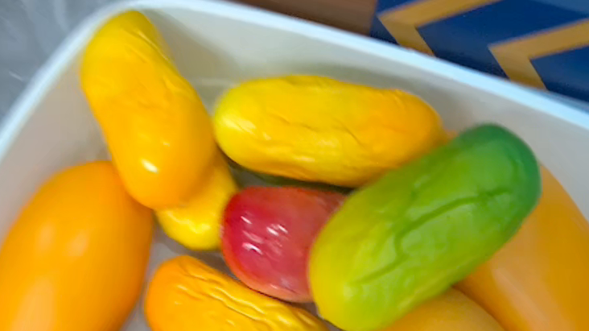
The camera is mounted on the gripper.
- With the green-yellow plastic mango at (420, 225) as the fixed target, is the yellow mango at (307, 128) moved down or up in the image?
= down
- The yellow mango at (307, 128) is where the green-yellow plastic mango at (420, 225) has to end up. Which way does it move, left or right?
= left
